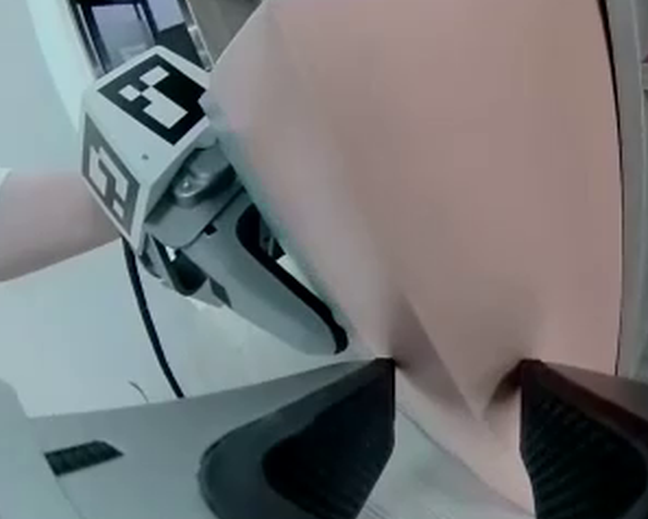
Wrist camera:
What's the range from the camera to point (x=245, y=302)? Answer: 18.1 cm
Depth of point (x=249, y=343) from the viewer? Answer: 46.4 cm
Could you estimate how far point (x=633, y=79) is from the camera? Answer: 7.6 cm
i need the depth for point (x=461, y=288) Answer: 9.5 cm
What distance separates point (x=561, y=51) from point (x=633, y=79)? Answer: 3.9 cm
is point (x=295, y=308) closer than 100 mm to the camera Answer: no
